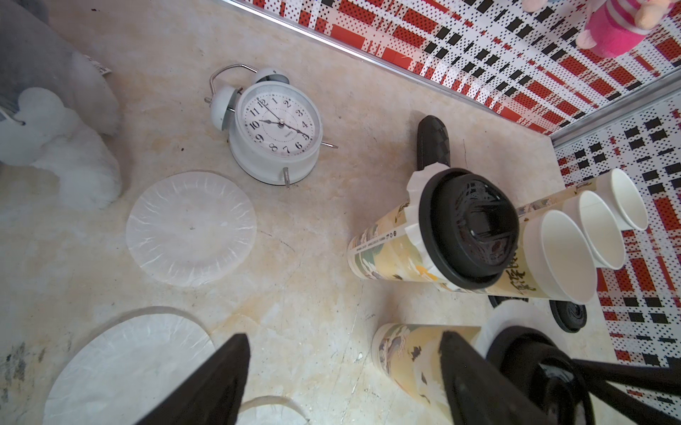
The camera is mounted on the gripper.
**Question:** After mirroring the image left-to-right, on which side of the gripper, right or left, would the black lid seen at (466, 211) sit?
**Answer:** Left.

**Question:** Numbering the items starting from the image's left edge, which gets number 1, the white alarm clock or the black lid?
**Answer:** The white alarm clock.

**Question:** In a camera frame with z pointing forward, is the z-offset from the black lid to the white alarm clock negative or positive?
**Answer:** Positive.

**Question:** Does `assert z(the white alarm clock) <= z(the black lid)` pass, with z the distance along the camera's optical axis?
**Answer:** No.

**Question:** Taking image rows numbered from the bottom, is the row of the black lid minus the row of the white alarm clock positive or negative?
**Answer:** Negative.

